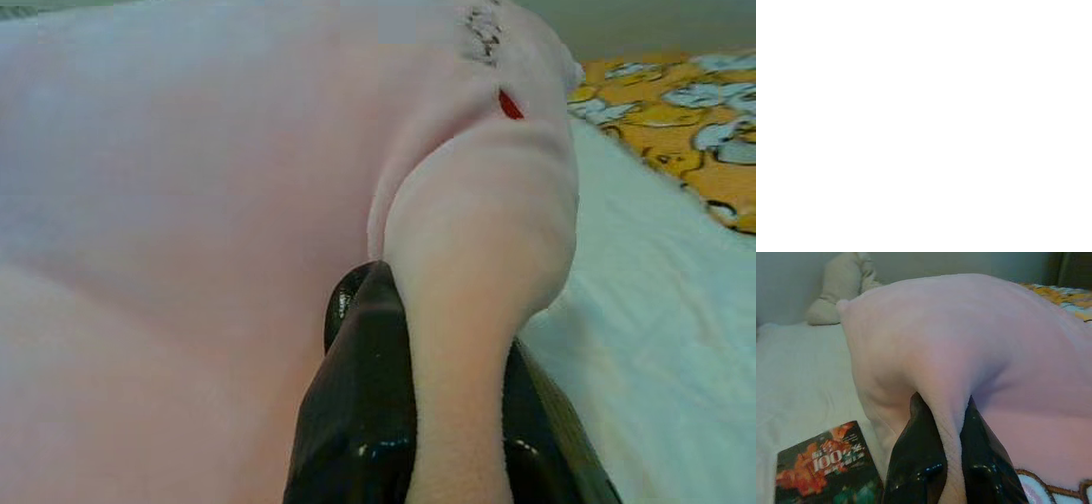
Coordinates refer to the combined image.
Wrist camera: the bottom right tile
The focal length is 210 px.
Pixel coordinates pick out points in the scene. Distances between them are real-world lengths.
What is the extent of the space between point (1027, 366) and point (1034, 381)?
1.1 cm

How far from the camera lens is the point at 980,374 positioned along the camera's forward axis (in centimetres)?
8.6

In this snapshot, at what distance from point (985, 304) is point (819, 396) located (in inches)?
20.25

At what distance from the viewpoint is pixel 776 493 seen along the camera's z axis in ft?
1.062

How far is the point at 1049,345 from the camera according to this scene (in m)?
0.147

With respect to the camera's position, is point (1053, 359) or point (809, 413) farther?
point (809, 413)

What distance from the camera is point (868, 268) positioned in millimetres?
1088

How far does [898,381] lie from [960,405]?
3.6 centimetres

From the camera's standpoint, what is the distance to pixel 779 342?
0.902 meters

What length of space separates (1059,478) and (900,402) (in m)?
0.089

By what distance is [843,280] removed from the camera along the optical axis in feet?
3.404

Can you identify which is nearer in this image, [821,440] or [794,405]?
[821,440]

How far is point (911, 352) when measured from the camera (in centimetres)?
8.4

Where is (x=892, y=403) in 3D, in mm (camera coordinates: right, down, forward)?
(-17, 13, 115)

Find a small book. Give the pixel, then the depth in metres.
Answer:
(822,470), 0.346 metres

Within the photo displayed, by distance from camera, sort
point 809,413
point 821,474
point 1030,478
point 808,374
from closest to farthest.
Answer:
point 1030,478, point 821,474, point 809,413, point 808,374

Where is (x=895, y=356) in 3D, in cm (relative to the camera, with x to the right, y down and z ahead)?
(-1.3, -1.0, 9.3)

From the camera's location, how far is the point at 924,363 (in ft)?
0.243
